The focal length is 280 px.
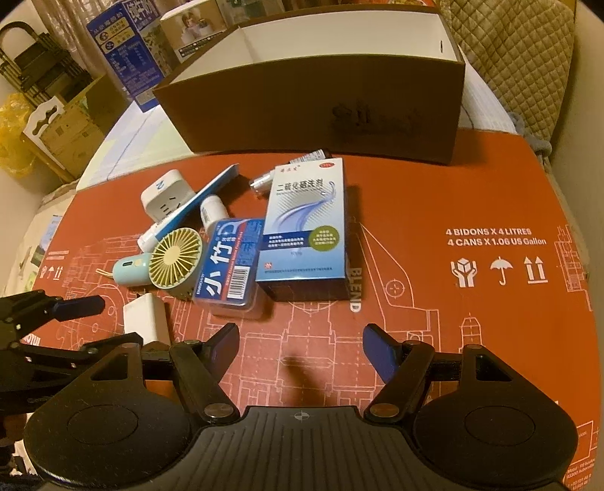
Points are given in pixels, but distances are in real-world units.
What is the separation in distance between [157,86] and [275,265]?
28.0cm

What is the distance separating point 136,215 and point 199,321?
204mm

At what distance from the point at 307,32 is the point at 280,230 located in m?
0.378

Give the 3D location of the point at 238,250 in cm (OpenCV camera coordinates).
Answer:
(-5.1, -0.9, 22.5)

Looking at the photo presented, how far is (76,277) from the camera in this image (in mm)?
317

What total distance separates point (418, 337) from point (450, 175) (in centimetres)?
16.8

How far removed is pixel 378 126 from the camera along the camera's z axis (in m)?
0.242

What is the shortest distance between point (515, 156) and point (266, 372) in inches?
13.55

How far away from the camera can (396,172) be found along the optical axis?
26.5 centimetres

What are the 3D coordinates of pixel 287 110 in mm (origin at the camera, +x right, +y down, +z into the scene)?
(-14, -152, 257)

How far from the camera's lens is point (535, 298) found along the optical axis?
6.80 inches

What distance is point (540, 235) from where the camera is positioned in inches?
7.63

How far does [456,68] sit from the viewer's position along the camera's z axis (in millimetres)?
157

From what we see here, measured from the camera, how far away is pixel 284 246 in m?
0.206

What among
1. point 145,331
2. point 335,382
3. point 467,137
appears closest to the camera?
point 335,382

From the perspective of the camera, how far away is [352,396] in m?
0.181

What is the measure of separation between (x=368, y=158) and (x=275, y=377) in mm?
233

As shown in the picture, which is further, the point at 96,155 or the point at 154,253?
the point at 96,155

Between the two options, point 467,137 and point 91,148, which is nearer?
point 467,137

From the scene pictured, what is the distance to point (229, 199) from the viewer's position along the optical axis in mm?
303

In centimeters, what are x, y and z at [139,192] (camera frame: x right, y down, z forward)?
(-24.1, -10.2, 36.3)

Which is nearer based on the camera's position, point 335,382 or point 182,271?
point 335,382

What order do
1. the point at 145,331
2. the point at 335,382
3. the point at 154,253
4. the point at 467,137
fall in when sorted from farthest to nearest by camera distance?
the point at 467,137 > the point at 154,253 > the point at 145,331 > the point at 335,382
